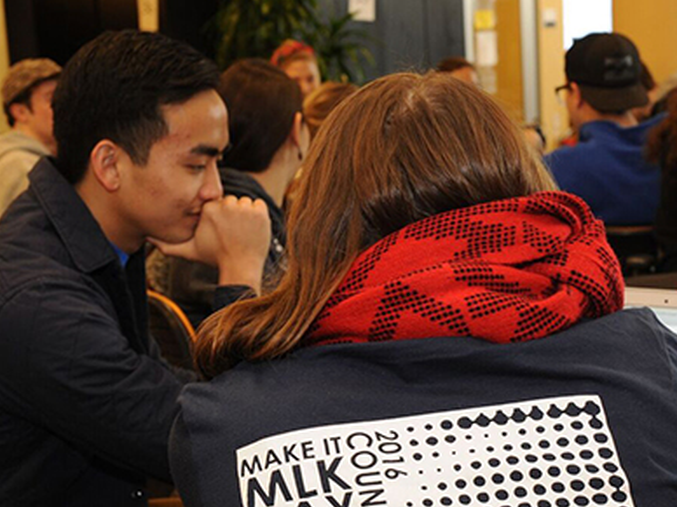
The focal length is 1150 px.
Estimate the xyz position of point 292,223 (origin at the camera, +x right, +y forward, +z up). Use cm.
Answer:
(-4, 111, 3)

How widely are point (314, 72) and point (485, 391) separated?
4.64 meters

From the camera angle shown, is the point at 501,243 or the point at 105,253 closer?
the point at 501,243

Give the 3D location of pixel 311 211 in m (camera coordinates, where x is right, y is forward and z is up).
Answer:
(-0.03, 1.08, 0.04)

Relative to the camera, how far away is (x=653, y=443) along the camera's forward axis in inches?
36.1

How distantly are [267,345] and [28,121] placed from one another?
13.2 ft

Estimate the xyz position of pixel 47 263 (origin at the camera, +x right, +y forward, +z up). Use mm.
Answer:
(-427, 1715, -16)

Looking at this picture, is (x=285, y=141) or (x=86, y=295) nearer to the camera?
(x=86, y=295)

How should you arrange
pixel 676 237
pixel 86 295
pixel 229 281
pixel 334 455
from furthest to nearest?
pixel 676 237 > pixel 229 281 > pixel 86 295 > pixel 334 455

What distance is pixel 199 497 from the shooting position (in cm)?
96

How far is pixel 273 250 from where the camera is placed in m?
2.51

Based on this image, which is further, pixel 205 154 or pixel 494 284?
pixel 205 154

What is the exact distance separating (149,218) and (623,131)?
2230mm

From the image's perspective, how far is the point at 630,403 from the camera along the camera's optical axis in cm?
93

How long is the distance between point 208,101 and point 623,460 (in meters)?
1.19

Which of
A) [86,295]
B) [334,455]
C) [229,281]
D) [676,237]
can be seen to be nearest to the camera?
[334,455]

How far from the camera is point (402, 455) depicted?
0.89 m

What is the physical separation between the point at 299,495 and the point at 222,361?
8.7 inches

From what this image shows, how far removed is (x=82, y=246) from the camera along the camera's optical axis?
1776mm

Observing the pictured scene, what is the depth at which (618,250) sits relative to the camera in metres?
3.66

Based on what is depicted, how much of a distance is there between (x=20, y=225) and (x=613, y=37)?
2.70m

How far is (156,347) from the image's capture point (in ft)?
6.76

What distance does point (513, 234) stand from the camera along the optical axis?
0.97 meters
